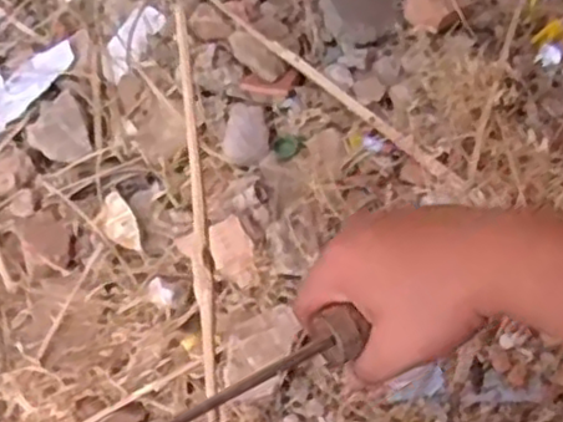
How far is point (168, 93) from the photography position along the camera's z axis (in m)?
1.002

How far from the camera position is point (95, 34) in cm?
108.7

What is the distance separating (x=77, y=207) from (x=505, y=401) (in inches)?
20.84

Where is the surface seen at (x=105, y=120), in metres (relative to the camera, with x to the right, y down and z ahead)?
(-0.206, -0.107, 1.024)

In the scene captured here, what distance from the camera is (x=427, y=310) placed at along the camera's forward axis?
1.264 ft

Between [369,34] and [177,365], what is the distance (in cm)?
45.7

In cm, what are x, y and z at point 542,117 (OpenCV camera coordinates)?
(31.1, -11.0, 92.2)

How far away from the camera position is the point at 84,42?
108.3 cm

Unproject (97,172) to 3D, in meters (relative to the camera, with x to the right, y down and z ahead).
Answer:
(-0.206, -0.042, 0.976)

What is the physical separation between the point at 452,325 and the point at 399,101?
1.938ft

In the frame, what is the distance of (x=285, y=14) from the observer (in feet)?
3.519

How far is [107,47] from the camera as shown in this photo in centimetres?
104.8

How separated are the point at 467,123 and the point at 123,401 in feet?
1.553

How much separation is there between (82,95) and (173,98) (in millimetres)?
124

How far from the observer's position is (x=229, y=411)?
2.685 feet

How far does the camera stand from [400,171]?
92.2 cm

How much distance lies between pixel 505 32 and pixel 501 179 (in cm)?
27.8

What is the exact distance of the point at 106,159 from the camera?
0.978 metres
